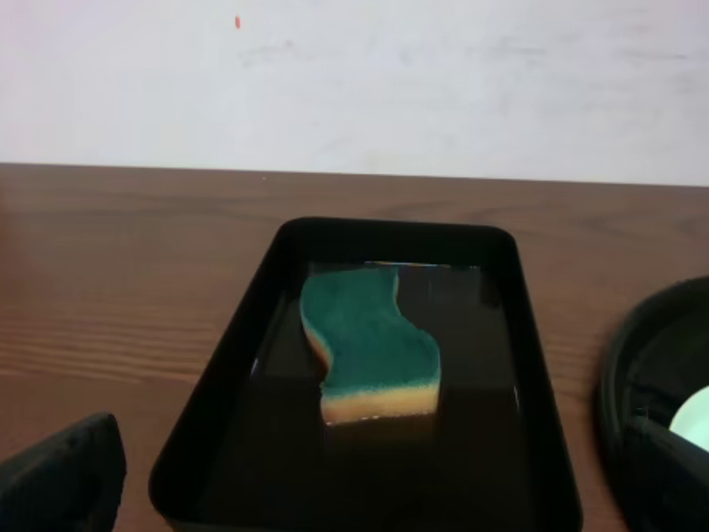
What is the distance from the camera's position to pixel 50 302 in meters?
0.415

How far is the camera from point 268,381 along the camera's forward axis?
13.11 inches

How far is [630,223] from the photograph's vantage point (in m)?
0.510

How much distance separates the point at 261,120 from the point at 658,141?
0.445m

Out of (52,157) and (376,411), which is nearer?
(376,411)

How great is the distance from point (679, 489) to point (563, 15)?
0.543 m

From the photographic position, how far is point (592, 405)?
0.314 m

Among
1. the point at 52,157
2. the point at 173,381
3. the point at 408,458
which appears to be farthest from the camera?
the point at 52,157

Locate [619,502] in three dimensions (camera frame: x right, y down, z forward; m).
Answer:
(0.133, 0.119, 0.258)

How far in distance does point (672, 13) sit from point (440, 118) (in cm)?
24.6

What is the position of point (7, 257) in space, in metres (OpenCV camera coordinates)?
(-0.314, -0.008, 0.478)

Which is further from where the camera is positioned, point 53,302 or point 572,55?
point 572,55

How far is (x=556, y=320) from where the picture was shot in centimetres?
38.5

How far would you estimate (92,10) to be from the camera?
56.9cm

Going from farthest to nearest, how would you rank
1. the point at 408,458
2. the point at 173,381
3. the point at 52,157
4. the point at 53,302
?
the point at 52,157, the point at 53,302, the point at 173,381, the point at 408,458

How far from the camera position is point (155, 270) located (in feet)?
1.488

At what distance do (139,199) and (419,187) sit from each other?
1.018ft

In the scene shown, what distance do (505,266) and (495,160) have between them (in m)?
0.234

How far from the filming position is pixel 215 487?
0.271 metres

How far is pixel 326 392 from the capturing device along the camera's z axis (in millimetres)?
293

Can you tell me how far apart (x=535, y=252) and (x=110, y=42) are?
1.674ft

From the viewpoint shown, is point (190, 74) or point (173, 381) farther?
point (190, 74)

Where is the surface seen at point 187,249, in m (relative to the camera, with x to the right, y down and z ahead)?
(-0.152, -0.016, 0.483)
